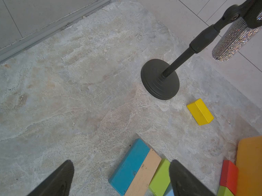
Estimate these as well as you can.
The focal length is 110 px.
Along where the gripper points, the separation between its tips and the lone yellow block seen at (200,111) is 172 millimeters.
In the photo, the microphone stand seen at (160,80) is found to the right of the gripper.
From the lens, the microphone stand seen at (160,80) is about 284 millimeters away.
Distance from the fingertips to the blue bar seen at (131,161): 117 millimeters.
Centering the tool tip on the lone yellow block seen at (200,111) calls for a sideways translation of 192 millimeters to the right.
